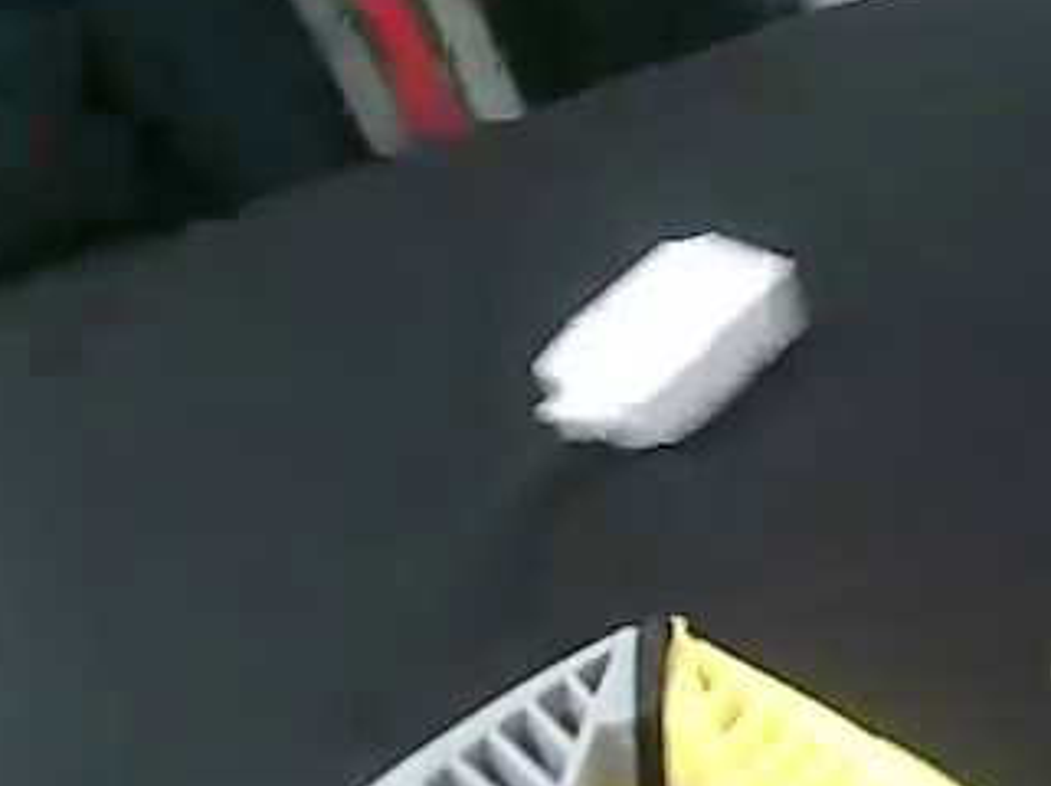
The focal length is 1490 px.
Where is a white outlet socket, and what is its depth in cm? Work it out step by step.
Pixel: (672, 342)
Edge pixels: (567, 438), (768, 250)
Size in pixels = √((768 − 567)² + (438 − 250)²) = 275 px
Physical size ≈ 6.1 cm
Distance from the camera = focal length × physical size ÷ size in pixels = 1490 × 6.1 ÷ 275 = 33.1 cm
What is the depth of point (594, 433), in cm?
32.3
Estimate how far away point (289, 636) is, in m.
0.30
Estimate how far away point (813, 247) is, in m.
0.36
